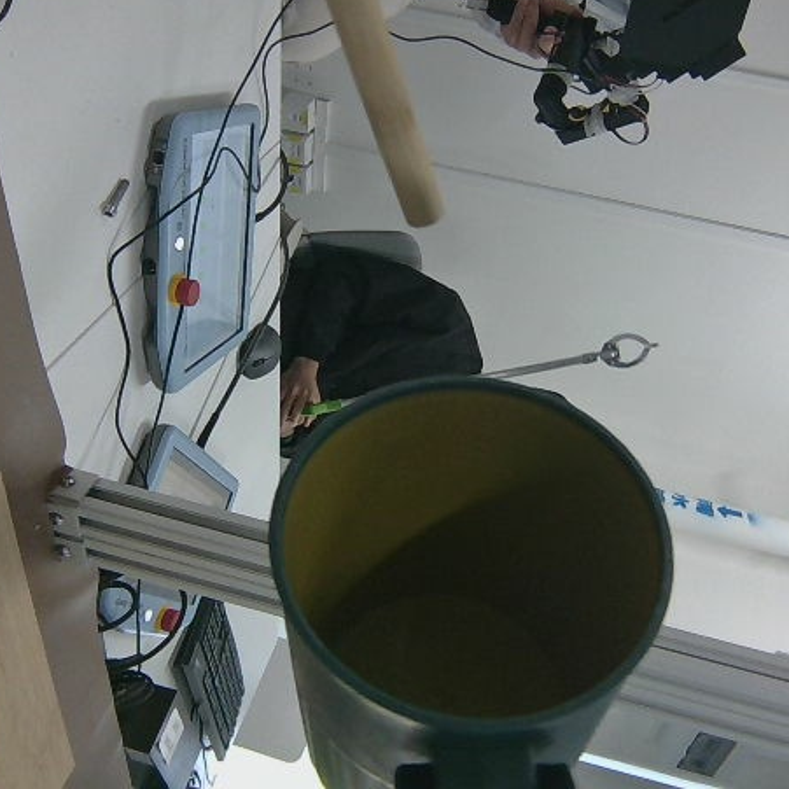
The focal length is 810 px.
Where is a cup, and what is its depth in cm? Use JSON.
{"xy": [469, 539], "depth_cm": 20.1}
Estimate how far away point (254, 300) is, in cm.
117.0
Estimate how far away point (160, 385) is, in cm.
88.9
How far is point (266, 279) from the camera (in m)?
1.20
